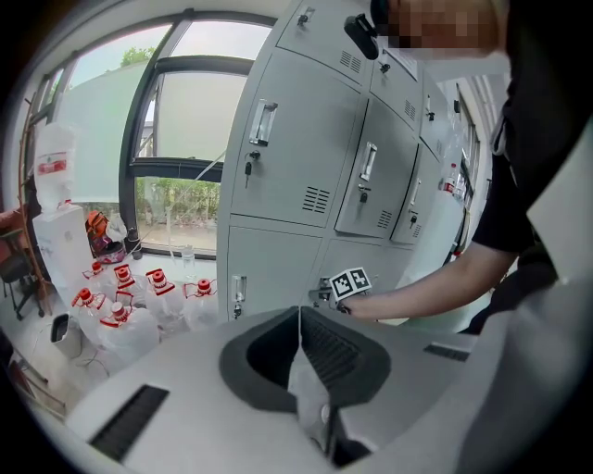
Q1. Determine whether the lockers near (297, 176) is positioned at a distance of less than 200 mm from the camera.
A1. No.

